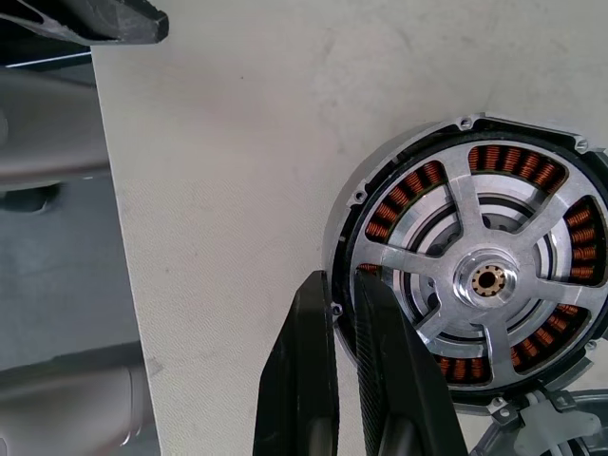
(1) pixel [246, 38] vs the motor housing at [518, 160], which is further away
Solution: Pixel [246, 38]
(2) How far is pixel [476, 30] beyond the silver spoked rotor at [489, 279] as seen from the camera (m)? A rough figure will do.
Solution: 0.06 m
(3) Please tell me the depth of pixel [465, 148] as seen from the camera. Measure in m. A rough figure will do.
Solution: 0.10 m
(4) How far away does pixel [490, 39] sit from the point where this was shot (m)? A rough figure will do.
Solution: 0.16 m
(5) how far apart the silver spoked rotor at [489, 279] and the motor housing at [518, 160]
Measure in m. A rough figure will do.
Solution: 0.03 m
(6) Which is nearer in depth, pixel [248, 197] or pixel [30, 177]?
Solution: Pixel [248, 197]
